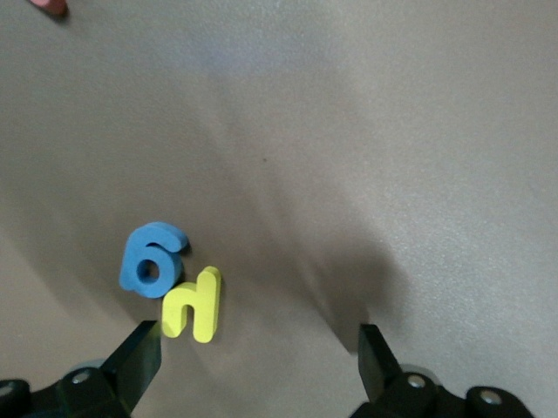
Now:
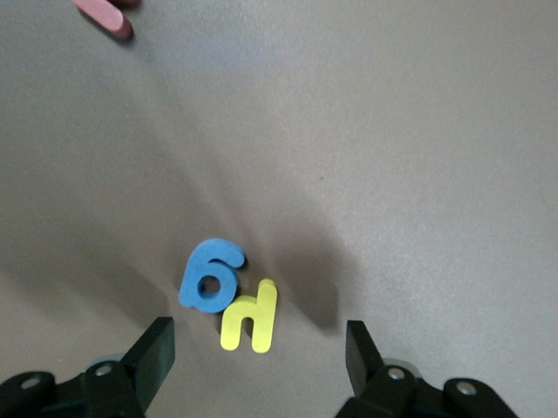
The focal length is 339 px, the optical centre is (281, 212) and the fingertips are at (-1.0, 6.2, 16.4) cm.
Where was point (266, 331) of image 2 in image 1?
[207, 320]
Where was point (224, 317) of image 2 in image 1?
[164, 303]
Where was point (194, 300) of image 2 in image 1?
[134, 283]
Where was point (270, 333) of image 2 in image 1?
[212, 322]
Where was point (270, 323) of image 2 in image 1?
[211, 312]
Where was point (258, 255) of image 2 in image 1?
[203, 241]
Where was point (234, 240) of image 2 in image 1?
[176, 224]
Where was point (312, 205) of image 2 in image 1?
[260, 194]
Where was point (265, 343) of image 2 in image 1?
[207, 333]
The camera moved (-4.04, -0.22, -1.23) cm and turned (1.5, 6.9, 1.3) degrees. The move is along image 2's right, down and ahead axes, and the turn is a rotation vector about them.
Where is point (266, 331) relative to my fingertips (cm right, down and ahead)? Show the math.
In image 1: (207, 320)
Lens distortion: small
With the camera's turn undone = (207, 320) rotated by (-1.5, -6.9, -1.3) degrees = (165, 336)
Disparity in x = 165 − 266 = -101 px
Pixels from centre = 165 − 281 = -116 px
Depth = (focal length × move right − pixels from centre × move ahead) / disparity = (339 × (-4.04) − (-116) × (-1.23)) / (-101) = (-1369.56 − 142.68) / (-101) = -1512.24 / (-101) = 15.0 cm
Right of the camera = (x − centre x) × depth / focal length = (266 − 281) × 15.0 / 339 = -0.7 cm
Down from the camera = (y − centre y) × depth / focal length = (331 − 212) × 15.0 / 339 = 5.3 cm
Offset = (right, down, depth) − fingertips = (-0.7, 5.3, 15.0) − (-1.0, 6.2, 16.4) = (0.3, -0.9, -1.4) cm
If I closed now, would that point be between the fingertips? maybe
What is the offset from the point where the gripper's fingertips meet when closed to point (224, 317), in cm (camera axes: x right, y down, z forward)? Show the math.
In image 1: (164, 303)
Lens distortion: small
With the camera's turn undone = (164, 303) rotated by (-1.5, -6.9, -1.3) degrees = (117, 321)
Disparity in x = 117 − 224 = -107 px
Pixels from centre = 117 − 281 = -164 px
Depth = (focal length × move right − pixels from centre × move ahead) / disparity = (339 × (-4.04) − (-164) × (-1.23)) / (-107) = (-1369.56 − 201.72) / (-107) = -1571.28 / (-107) = 14.7 cm
Right of the camera = (x − centre x) × depth / focal length = (224 − 281) × 14.7 / 339 = -2.5 cm
Down from the camera = (y − centre y) × depth / focal length = (317 − 212) × 14.7 / 339 = 4.6 cm
Offset = (right, down, depth) − fingertips = (-2.5, 4.6, 14.7) − (-1.0, 6.2, 16.4) = (-1.5, -1.6, -1.7) cm
If I closed now, would that point be between the fingertips? no
